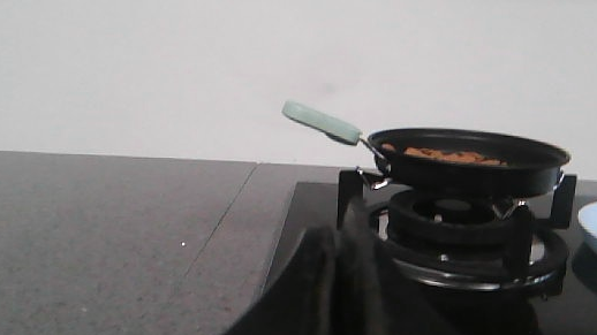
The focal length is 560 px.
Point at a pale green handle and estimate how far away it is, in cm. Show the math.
Pixel: (322, 122)
Endpoints: (284, 104), (361, 141)
Apparent span = √((361 - 284)² + (141 - 104)²) = 85 px
Physical span ≈ 6.6 cm
Depth = focal length × physical span / apparent span = 560 × 6.6 / 85 = 43.5 cm
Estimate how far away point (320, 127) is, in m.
0.422
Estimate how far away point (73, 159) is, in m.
0.743
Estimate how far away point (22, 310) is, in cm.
36.4
